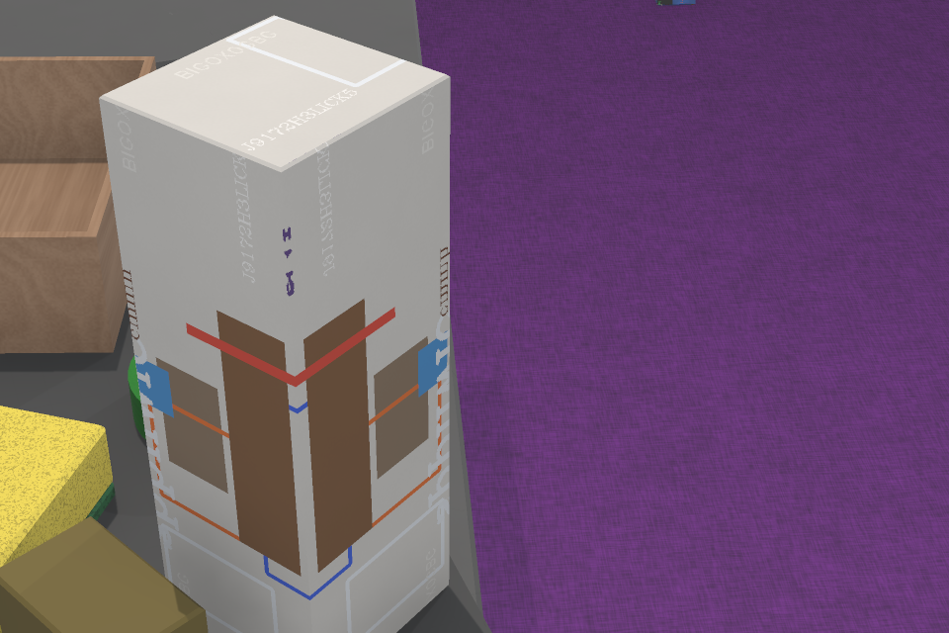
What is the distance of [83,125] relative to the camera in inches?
30.63

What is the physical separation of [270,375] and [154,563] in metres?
0.151

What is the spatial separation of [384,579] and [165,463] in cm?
8.0

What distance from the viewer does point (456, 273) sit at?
2396 millimetres

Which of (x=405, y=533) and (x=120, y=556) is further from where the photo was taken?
(x=405, y=533)

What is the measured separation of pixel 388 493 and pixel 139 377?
3.31 inches

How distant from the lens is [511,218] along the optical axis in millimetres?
2534

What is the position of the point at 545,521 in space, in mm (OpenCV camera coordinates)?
(88, 254, 1932)

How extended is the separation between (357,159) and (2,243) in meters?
0.265

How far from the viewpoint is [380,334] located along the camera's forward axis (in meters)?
0.452

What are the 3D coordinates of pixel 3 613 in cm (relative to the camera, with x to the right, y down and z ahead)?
(-14.3, 9.0, 47.3)

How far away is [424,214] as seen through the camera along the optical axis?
17.64 inches

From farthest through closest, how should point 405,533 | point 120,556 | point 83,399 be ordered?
point 83,399 → point 405,533 → point 120,556

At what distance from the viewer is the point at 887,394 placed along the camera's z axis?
84.85 inches

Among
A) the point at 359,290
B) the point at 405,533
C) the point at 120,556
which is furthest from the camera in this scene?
the point at 405,533

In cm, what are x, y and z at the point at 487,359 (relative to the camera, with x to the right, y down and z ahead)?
(1.9, 6.1, 221.2)

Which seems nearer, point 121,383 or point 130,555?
point 130,555

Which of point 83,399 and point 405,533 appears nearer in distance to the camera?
point 405,533

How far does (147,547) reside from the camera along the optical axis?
559 millimetres

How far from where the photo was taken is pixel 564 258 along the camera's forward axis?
2434 mm

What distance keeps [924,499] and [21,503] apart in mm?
1625

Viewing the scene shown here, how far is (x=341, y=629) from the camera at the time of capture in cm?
49.4

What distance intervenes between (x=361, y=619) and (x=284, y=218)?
162mm
